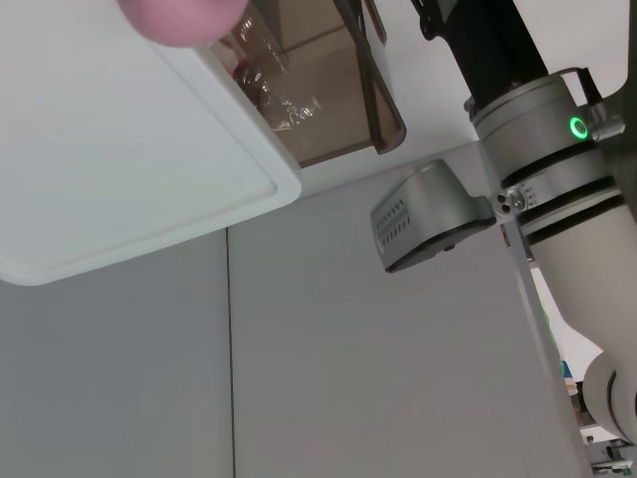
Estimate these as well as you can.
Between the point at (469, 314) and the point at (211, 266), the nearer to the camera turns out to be the point at (469, 314).
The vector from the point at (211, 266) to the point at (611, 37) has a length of 52 centimetres.
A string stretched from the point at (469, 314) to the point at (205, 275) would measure 34 centimetres.
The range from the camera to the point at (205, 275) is 79 centimetres.
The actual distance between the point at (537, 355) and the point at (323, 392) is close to 23 centimetres.
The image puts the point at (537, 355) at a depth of 60 centimetres.
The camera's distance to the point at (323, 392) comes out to 67 centimetres.
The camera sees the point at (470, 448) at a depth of 58 centimetres.
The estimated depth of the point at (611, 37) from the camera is 60 centimetres.
